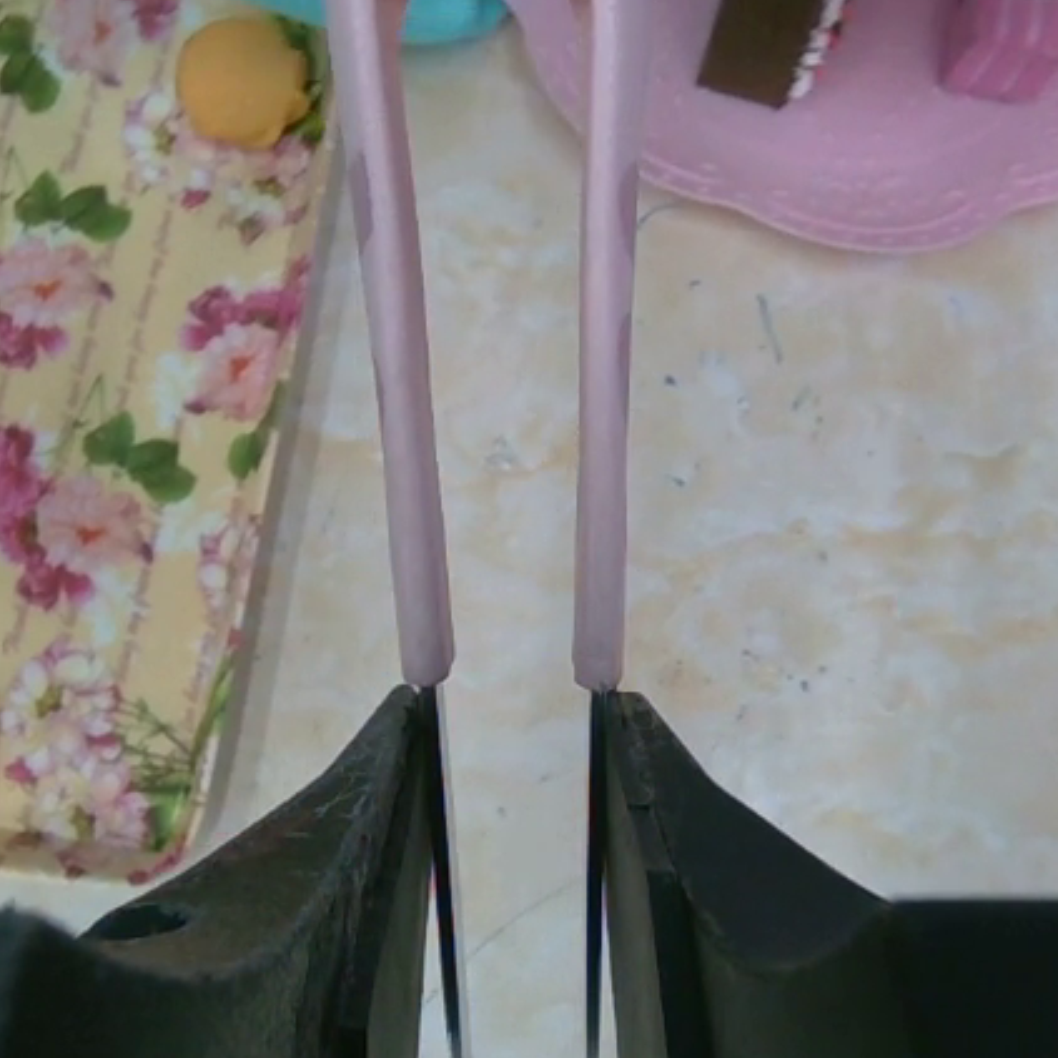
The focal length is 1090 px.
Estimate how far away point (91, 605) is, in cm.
33.5
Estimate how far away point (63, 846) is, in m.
0.32
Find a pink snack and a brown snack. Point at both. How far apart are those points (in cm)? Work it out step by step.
Pink snack: at (999, 36), depth ≈ 35.7 cm
Brown snack: at (755, 26), depth ≈ 34.4 cm
Offset in the image plane ≈ 8.3 cm
Depth offset = 35.7 − 34.4 = 1.3 cm
Total distance = √(offset in the image plane² + depth offset²) = √(8.3² + 1.3²) = 8.4 cm
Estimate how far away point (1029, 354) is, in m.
0.37
